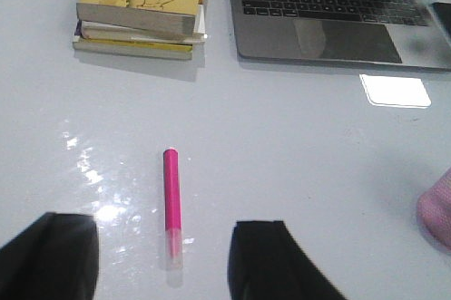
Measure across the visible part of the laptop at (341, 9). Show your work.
Actual size ≈ 30.3 cm
Opposite edges: (232, 9), (427, 9)
Apparent size = 427 − 232 = 195 px
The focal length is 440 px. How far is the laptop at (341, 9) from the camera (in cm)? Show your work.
Distance from the camera = focal length × actual size / apparent size = 440 × 30.3 / 195 = 68.4 cm
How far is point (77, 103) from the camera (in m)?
0.52
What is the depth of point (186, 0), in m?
0.54
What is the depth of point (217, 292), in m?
0.39
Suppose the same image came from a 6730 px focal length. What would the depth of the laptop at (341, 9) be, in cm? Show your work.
Distance from the camera = focal length × actual size / apparent size = 6730 × 30.3 / 195 = 1045.7 cm
